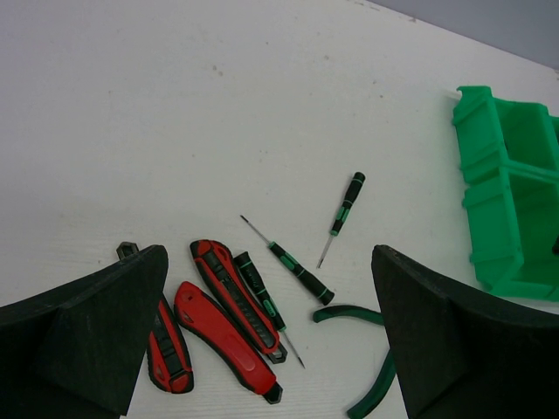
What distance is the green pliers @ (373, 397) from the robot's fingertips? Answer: 0.325 metres
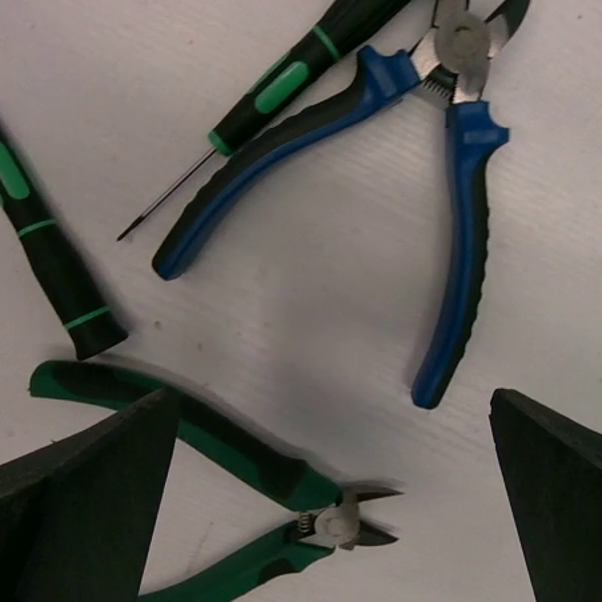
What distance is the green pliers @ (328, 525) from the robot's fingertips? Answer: 0.083 metres
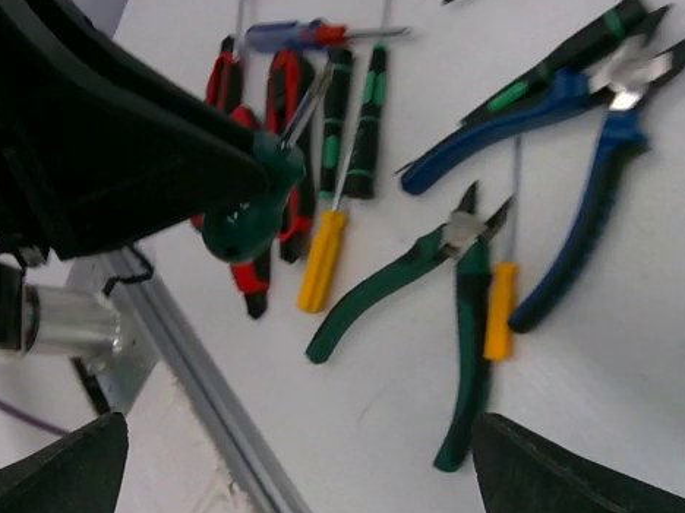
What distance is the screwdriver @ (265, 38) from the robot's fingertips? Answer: 0.369 metres
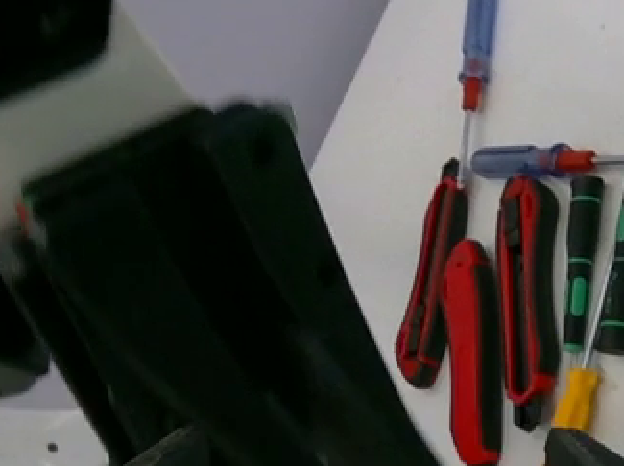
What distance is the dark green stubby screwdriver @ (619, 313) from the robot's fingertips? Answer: 0.262 metres
